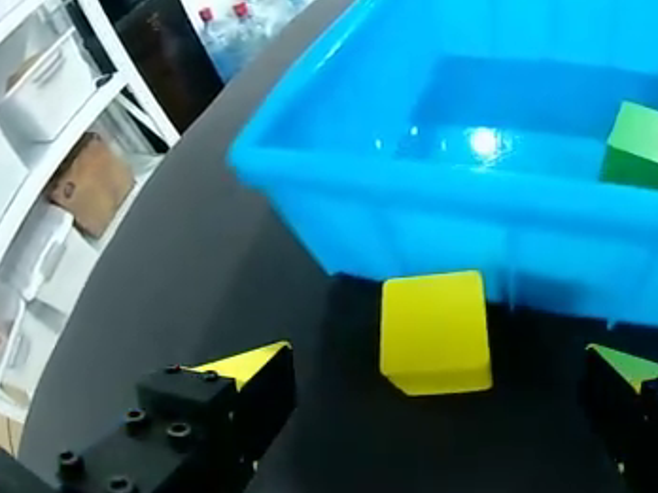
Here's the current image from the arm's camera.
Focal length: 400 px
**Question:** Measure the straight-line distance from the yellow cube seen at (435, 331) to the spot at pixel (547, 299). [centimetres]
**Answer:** 3.8 centimetres

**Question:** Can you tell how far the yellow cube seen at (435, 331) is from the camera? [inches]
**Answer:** 4.2 inches

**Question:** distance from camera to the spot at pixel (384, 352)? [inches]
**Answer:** 4.4 inches

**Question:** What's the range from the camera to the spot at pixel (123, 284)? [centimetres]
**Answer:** 21.7 centimetres

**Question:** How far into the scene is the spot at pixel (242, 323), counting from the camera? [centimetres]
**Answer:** 17.1 centimetres

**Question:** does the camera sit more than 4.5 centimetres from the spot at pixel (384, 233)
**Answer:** Yes

